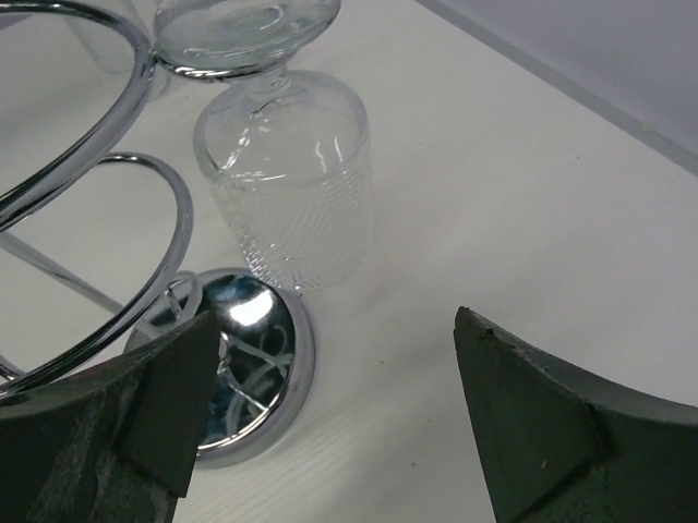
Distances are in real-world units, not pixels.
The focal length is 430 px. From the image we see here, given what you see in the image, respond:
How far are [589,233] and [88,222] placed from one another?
1.475ft

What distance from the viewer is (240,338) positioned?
0.311 metres

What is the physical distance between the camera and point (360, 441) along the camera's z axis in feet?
0.907

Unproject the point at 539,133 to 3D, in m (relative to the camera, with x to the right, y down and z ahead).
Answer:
(0.171, -0.118, 0.381)

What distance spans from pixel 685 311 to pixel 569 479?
0.279 meters

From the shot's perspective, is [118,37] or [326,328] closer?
[326,328]

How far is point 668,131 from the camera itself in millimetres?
372

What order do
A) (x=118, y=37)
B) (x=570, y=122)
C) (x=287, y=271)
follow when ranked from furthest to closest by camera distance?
(x=118, y=37) > (x=570, y=122) > (x=287, y=271)

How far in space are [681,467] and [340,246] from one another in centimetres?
30.8

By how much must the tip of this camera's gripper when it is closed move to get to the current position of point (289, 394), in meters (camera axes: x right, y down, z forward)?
(-0.037, 0.068, 0.141)

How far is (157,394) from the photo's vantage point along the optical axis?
0.324 feet

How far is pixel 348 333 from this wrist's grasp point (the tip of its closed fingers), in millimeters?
169

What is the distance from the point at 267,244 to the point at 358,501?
200mm

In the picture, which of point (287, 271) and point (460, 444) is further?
point (287, 271)

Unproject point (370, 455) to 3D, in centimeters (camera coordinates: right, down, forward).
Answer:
(1.4, 12.2, 27.1)

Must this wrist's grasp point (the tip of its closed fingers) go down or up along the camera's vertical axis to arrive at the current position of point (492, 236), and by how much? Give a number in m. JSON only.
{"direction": "up", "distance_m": 0.042}

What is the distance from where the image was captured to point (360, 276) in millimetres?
338

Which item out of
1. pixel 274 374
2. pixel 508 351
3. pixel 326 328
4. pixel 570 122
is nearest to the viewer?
pixel 508 351

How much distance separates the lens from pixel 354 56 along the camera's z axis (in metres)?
0.480

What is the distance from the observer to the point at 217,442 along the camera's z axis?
0.276 m

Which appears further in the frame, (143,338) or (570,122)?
(570,122)

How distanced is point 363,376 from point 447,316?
74mm

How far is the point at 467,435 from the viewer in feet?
0.878

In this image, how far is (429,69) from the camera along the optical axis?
1.474 ft

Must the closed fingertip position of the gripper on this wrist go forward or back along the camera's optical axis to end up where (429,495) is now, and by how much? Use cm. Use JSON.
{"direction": "forward", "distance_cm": 10.5}

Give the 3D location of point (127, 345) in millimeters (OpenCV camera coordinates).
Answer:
(-175, 64, 334)

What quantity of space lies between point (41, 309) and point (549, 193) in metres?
0.446
